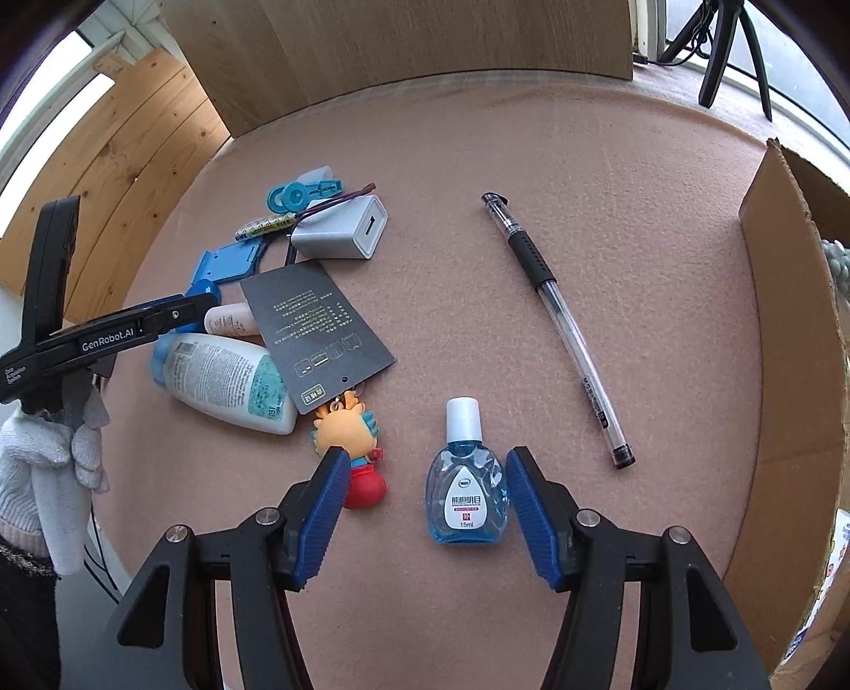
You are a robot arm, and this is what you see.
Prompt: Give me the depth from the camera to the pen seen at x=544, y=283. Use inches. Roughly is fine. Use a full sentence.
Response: Looking through the camera, the pen seen at x=544, y=283 is about 5 inches away.

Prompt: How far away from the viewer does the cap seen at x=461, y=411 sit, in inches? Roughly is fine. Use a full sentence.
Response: The cap seen at x=461, y=411 has a depth from the camera of 5 inches.

